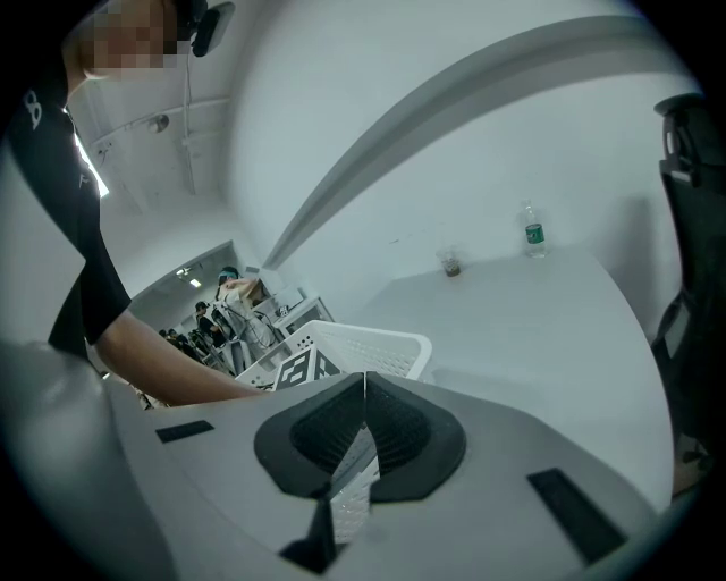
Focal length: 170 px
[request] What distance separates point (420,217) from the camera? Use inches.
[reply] 31.1 inches
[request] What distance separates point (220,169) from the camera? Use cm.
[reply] 170.7 centimetres
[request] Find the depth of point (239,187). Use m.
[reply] 1.575 metres
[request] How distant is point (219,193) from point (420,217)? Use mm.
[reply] 3179 millimetres
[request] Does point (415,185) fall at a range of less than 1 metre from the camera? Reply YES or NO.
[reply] YES
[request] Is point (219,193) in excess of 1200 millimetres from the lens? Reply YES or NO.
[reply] YES
